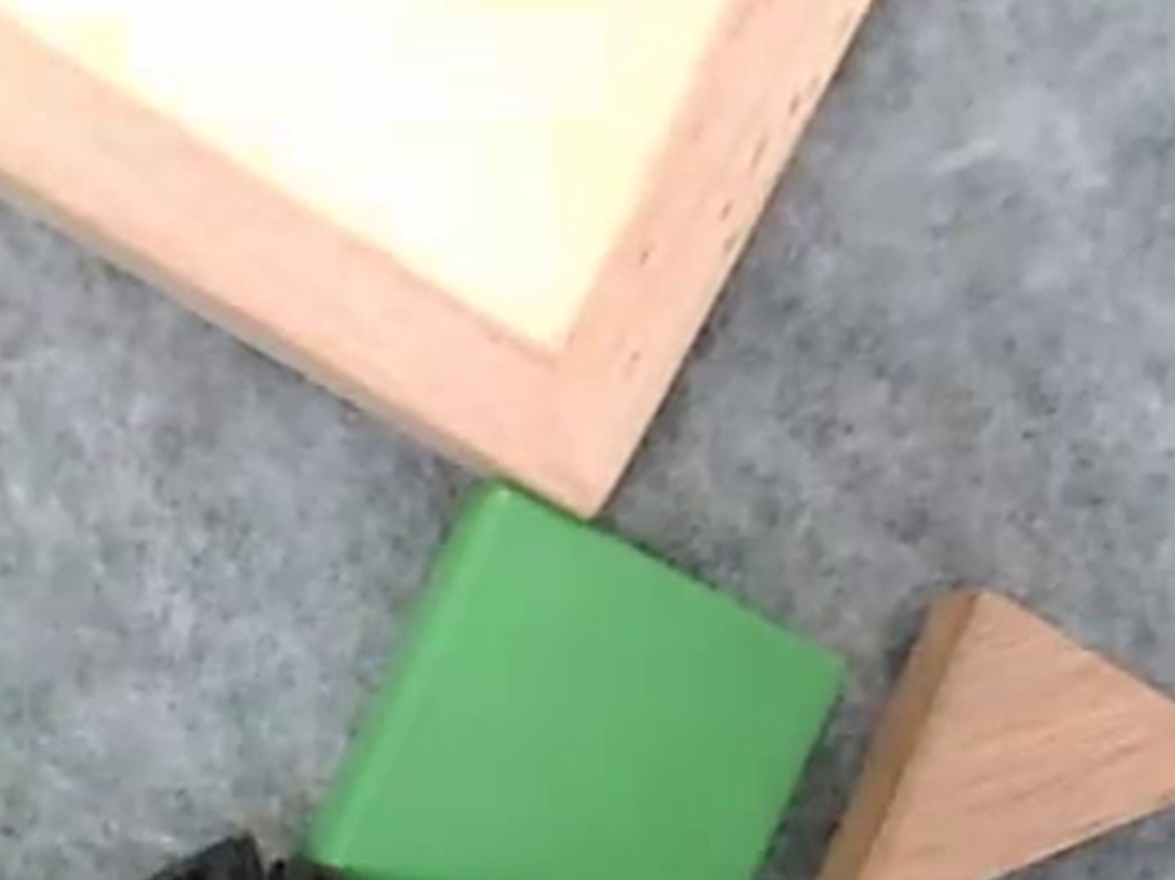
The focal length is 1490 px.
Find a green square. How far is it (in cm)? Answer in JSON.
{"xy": [579, 752], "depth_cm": 12.3}
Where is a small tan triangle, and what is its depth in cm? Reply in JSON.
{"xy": [1020, 748], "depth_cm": 13.2}
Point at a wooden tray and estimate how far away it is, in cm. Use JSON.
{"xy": [453, 151], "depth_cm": 12.5}
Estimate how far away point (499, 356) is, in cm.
12.2
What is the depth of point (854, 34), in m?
0.14
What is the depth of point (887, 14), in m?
0.14
